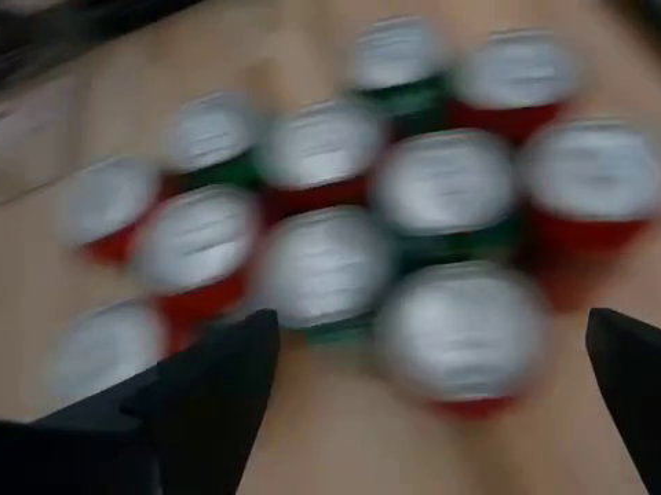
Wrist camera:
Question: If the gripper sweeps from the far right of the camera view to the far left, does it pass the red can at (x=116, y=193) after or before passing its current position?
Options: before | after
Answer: after

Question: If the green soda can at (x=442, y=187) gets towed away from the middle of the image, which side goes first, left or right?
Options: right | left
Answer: right

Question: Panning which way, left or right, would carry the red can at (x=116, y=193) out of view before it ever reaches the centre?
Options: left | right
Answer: right

